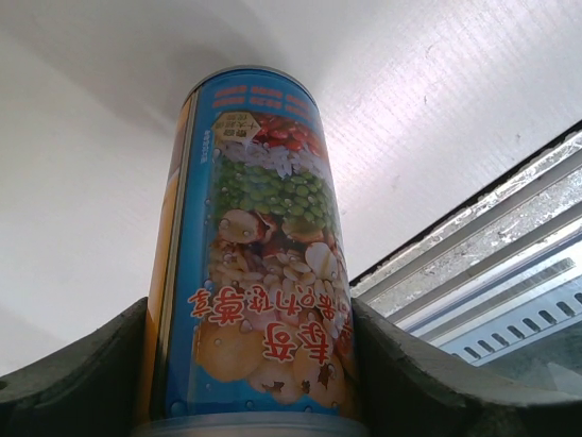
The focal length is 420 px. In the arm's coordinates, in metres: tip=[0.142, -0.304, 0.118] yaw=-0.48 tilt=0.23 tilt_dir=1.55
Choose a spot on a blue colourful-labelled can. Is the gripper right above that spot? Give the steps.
Blue colourful-labelled can: pixel (249, 339)
Going straight down, the gripper lands at: (249, 307)
Offset right in the image ≈ 0.005 m
Offset up in the image ≈ 0.032 m (measured parallel to the ground, though from here the point appears below the landing spot)
Image right, in the arm's axes = (cos(yaw), sin(yaw)) = (cos(-0.48), sin(-0.48)) = (0.887, -0.462)
Image up, in the arm's axes = (-sin(yaw), cos(yaw)) = (0.462, 0.887)
Move = offset right × image right + offset up × image up = 0.005 × (0.887, -0.462) + 0.032 × (0.462, 0.887) = (0.019, 0.026) m
New position = tip + move = (0.142, -0.304) + (0.019, 0.026) = (0.161, -0.278) m
Length of the move = √(0.019² + 0.026²) = 0.032 m
Lined up (within 0.02 m)? 0.032 ≥ 0.02, so no
